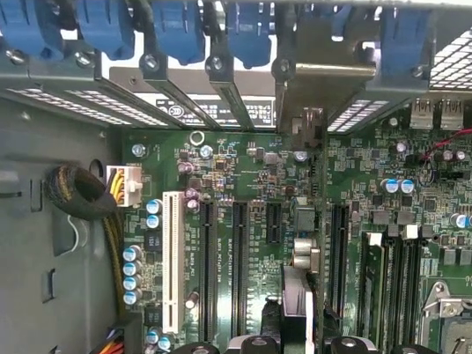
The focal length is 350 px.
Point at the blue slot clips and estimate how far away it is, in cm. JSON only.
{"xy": [177, 32], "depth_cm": 9.1}
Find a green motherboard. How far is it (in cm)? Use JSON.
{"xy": [458, 180], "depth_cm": 21.7}
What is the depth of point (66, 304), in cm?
17.3
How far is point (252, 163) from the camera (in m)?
0.215
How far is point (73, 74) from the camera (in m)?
0.105
